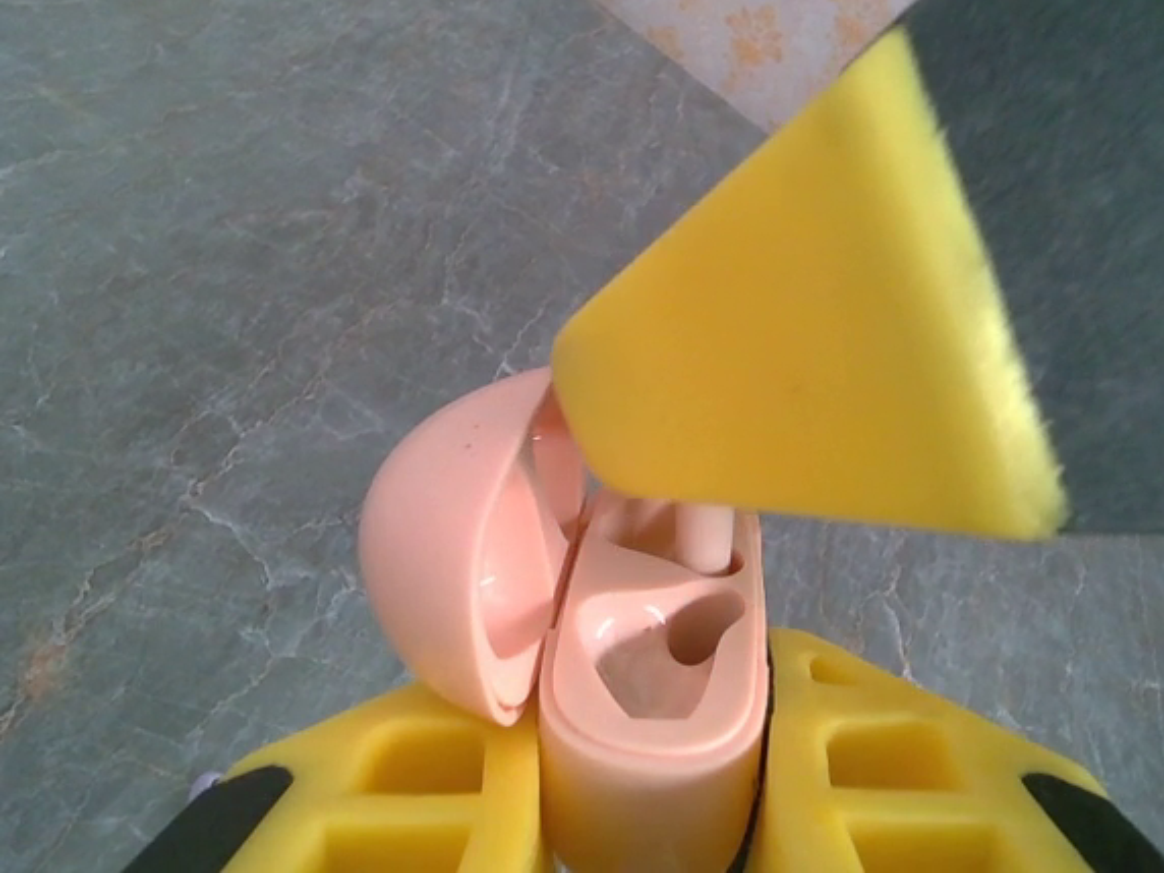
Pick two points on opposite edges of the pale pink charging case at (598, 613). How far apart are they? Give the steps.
Actual span: about 4.6 cm
Edge pixels: (437, 411), (749, 802)
Span in pixels = sqrt((749 - 437)^2 + (802 - 411)^2) = 500 px
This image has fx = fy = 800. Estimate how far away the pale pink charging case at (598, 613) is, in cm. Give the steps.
Depth = focal length * actual span / span in pixels = 800 * 4.6 / 500 = 7.4 cm
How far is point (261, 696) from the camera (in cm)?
23.9
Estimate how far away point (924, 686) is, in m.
0.34
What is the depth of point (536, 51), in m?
0.57
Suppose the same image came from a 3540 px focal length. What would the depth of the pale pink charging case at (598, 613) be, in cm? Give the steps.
Depth = focal length * actual span / span in pixels = 3540 * 4.6 / 500 = 32.6 cm
